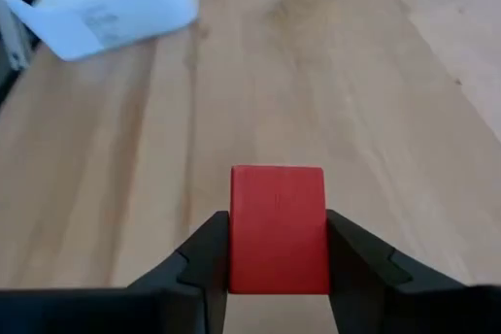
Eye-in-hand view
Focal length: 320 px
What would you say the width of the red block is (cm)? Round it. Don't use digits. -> Three centimetres
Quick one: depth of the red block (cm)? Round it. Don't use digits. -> Nine centimetres
